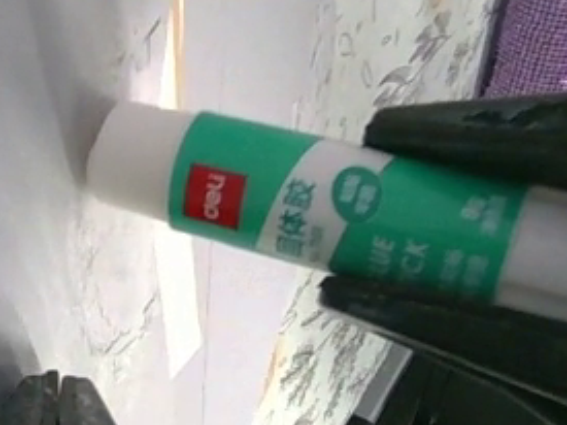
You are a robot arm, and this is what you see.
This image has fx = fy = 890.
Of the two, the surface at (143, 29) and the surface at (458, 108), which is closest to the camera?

surface at (458, 108)

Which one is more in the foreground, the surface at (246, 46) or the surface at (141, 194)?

surface at (141, 194)

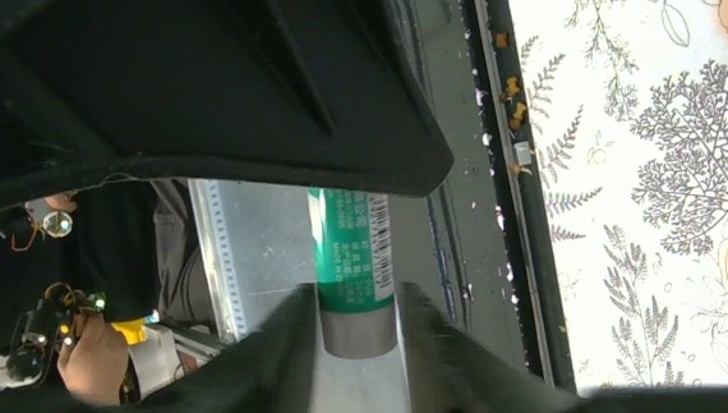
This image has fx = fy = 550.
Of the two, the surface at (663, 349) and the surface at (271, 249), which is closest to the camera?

surface at (663, 349)

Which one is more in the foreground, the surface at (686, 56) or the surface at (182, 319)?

surface at (686, 56)

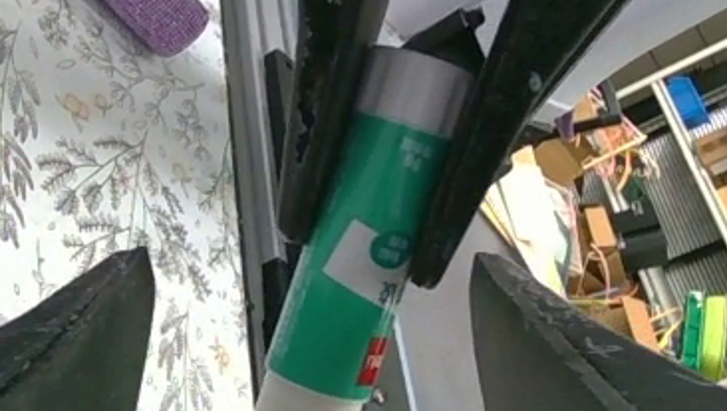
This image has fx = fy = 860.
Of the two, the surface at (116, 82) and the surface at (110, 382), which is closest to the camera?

surface at (110, 382)

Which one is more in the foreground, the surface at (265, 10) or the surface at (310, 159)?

surface at (310, 159)

